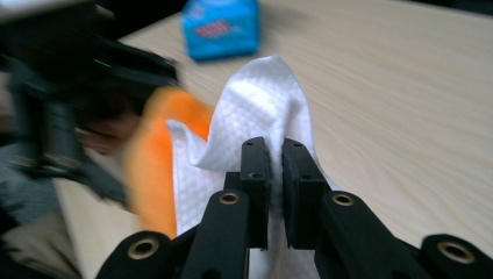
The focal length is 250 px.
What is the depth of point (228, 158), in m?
0.118
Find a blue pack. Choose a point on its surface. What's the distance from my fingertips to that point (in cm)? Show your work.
Where the fingertips would meet: pixel (266, 154), depth ≈ 11.2 cm
Blue pack: pixel (220, 21), depth ≈ 36.1 cm
Ahead = object depth − fingertip depth = 36.1 − 11.2 = 24.9 cm
Right of the fingertips ≈ -4.6 cm
Down from the fingertips ≈ -17.6 cm
Straight-line distance = √(ahead² + right² + down²) = √(24.9² + (-4.6)² + (-17.6)²) = 30.8 cm
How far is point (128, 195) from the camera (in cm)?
13.2
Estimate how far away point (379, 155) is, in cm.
24.5
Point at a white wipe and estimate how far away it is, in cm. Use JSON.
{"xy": [262, 109], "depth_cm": 12.3}
